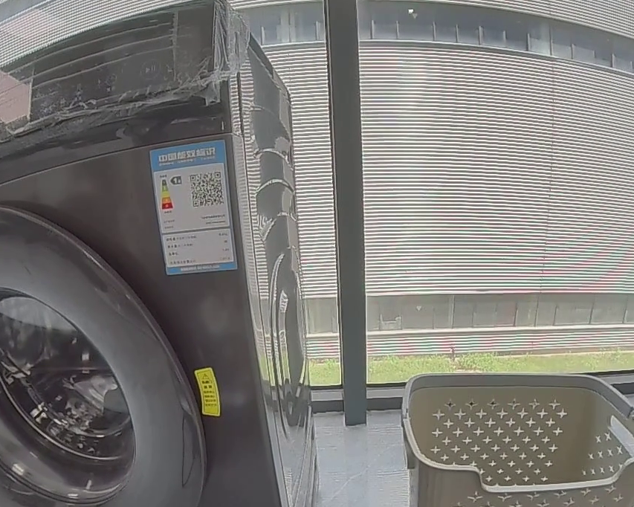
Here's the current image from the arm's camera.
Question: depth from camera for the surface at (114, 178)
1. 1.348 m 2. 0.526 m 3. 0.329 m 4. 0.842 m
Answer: 3

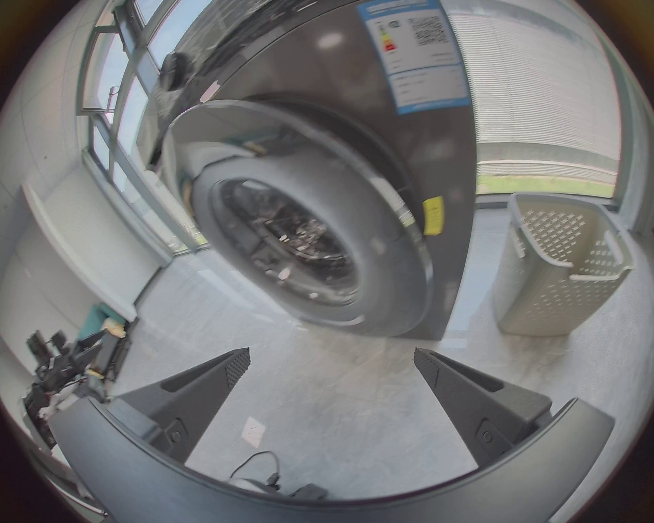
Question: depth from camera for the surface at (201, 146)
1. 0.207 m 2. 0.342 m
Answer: 1

